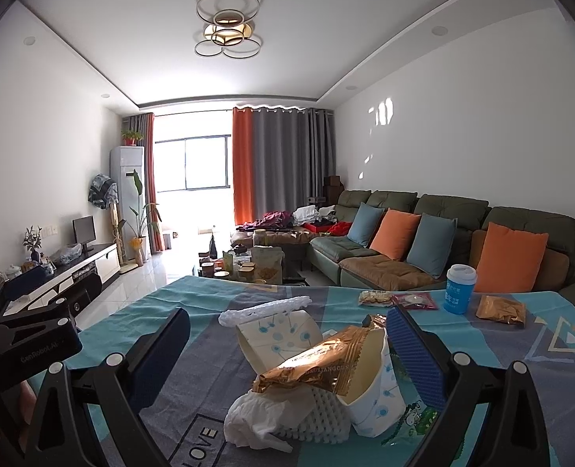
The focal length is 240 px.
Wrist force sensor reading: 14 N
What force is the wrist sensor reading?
The wrist force sensor reads 14 N.
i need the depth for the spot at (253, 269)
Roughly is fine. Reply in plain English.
It's about 1.2 m away.
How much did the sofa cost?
Can't tell from the photo
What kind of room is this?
A living room
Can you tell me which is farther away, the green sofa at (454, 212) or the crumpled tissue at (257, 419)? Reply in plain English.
The green sofa, by depth.
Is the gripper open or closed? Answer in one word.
Open
